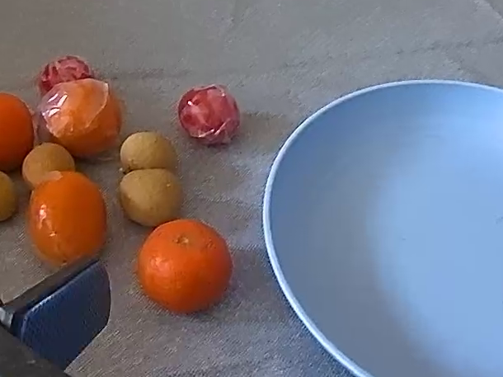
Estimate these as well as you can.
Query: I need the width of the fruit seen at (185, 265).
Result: 36 millimetres
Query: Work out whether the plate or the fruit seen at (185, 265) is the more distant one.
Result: the plate
